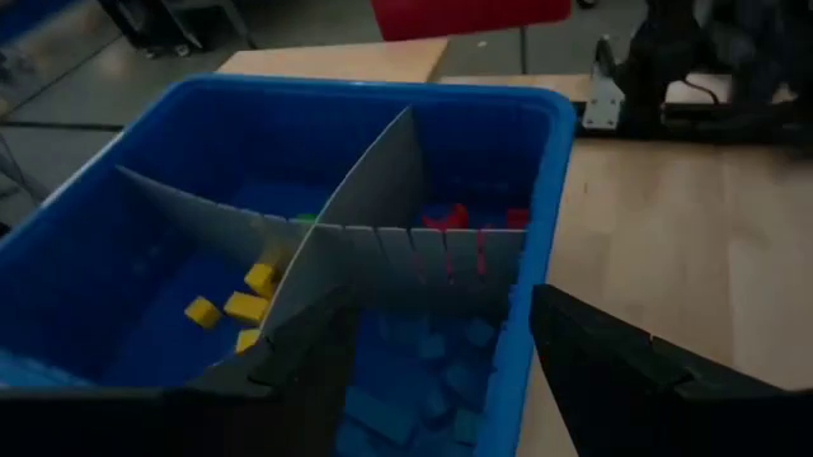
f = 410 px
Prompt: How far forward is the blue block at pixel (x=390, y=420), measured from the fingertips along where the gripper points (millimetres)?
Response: 245 mm

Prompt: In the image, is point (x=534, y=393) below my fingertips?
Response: yes

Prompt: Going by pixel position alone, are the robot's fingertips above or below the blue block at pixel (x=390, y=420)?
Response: above

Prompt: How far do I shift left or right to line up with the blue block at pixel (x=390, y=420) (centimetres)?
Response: 3.1 cm left

